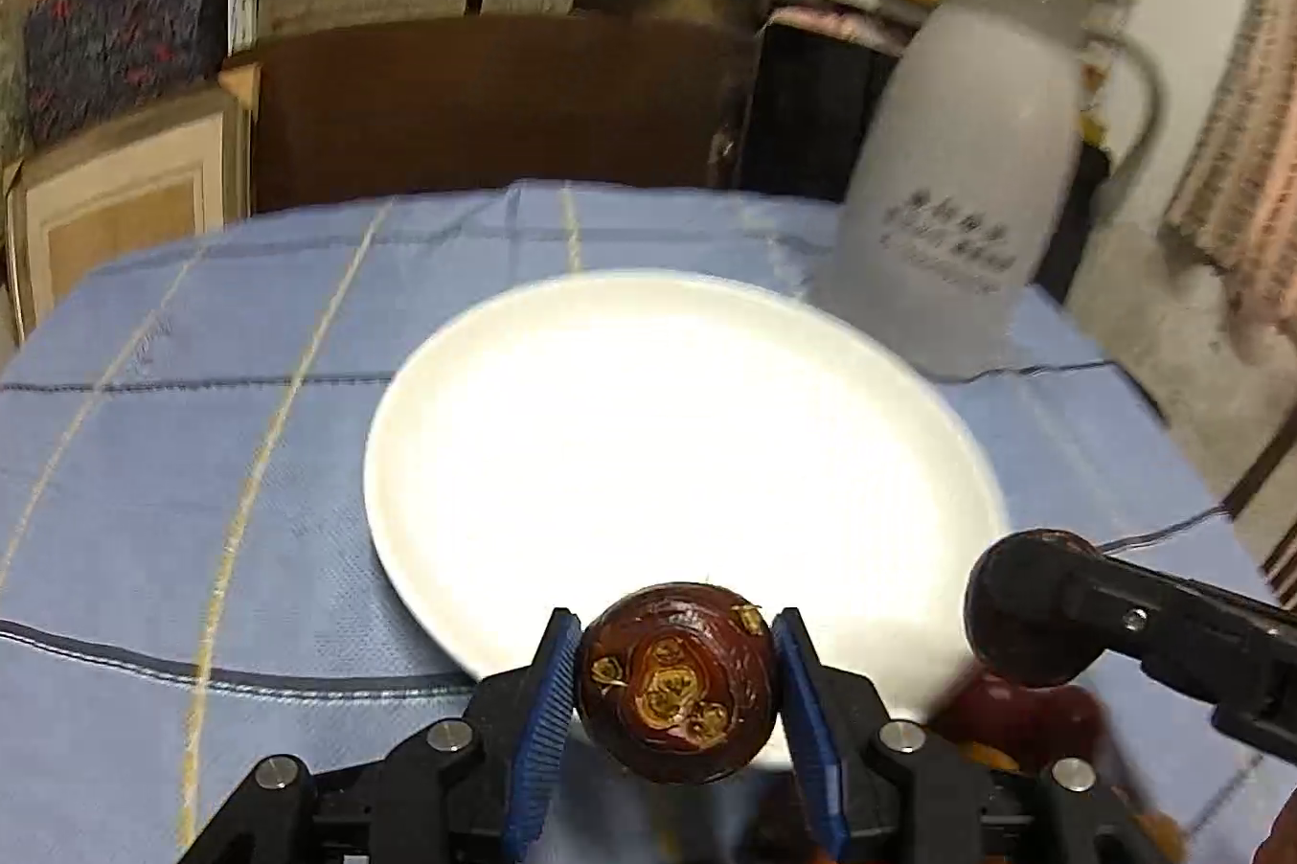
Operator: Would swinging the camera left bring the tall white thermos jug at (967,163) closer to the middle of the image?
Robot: no
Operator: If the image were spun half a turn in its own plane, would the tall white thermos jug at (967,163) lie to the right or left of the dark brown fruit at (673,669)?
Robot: left
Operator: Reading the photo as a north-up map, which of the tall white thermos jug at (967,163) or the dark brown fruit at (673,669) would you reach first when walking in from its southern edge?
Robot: the dark brown fruit
